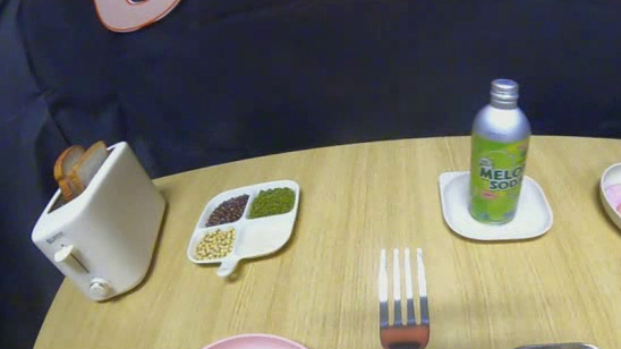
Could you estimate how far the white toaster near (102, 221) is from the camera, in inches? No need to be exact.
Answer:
I'd say 17 in.
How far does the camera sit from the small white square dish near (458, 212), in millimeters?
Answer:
That's 439 mm.
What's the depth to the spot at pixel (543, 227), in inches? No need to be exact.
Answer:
The depth is 15 in.
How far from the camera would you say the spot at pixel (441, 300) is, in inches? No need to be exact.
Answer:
Depth: 13 in.
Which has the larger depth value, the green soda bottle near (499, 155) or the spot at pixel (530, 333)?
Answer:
The green soda bottle near (499, 155) lies farther out.
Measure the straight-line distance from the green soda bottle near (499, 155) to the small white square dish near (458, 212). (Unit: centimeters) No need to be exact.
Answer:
roughly 12 cm
